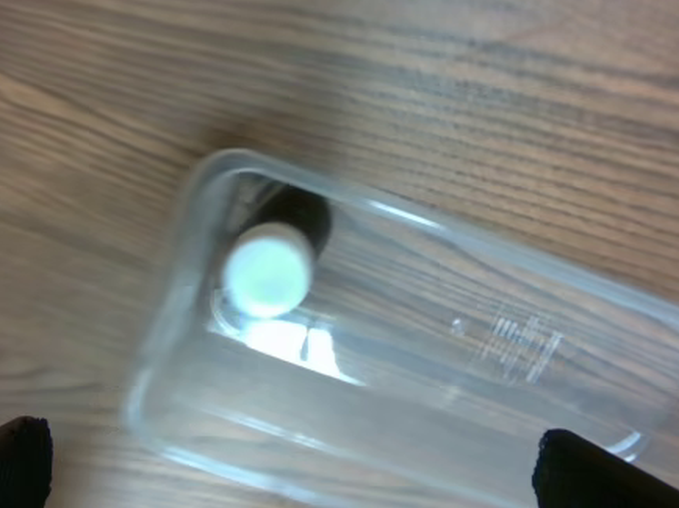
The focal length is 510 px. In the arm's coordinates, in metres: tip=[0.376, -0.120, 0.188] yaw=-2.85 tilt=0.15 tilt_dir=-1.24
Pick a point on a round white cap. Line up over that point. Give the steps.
Round white cap: at (266, 275)
Going straight down, the gripper lands at: (289, 295)
Error right in the image ≈ -0.007 m
Error up in the image ≈ 0.007 m
Image right, in the arm's axes = (cos(yaw), sin(yaw)) = (cos(-2.85), sin(-2.85)) = (-0.958, -0.287)
Image up, in the arm's axes = (-sin(yaw), cos(yaw)) = (0.287, -0.958)
Move = error right × image right + error up × image up = -0.007 × (-0.958, -0.287) + 0.007 × (0.287, -0.958) = (0.009, -0.005) m
Goal = tip + move = (0.376, -0.120) + (0.009, -0.005) = (0.385, -0.125) m
Distance to move = √(0.009² + (-0.005)²) = 0.010 m
Lined up to begin with (within 0.02 m)? 0.010 < 0.02, so yes
